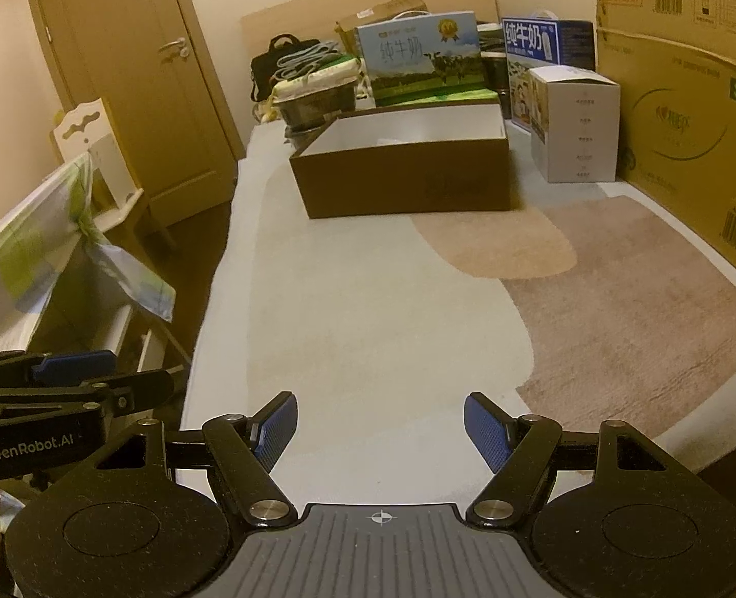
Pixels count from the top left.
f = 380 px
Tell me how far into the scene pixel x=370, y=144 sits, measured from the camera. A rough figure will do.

30 inches

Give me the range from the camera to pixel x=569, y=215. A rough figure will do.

20 inches

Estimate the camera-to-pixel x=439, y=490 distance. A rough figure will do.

11 inches

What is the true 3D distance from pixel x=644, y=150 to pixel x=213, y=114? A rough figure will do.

78 inches

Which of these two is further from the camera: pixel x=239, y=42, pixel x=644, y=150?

Pixel x=239, y=42

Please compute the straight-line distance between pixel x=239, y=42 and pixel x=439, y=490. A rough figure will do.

82 inches

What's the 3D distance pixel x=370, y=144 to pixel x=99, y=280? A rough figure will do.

30 inches

